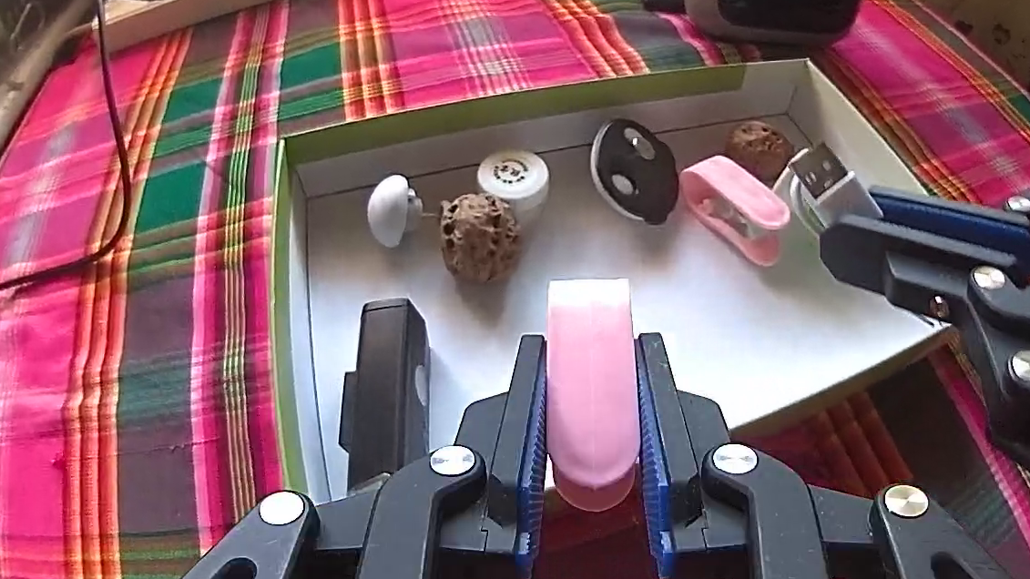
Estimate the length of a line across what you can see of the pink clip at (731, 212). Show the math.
Physical size ~ 2.7 cm
Edge pixels: (715, 233), (758, 179)
Size in the image = sqrt((758 - 715)**2 + (233 - 179)**2) = 69 px
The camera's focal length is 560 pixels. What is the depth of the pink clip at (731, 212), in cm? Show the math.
Distance from the camera = focal length * physical size / size in the image = 560 * 2.7 / 69 = 21.9 cm
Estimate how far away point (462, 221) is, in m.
0.182
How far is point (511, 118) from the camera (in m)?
0.224
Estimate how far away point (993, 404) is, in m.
0.081
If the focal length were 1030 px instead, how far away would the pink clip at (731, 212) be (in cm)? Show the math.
Distance from the camera = focal length * physical size / size in the image = 1030 * 2.7 / 69 = 40.3 cm
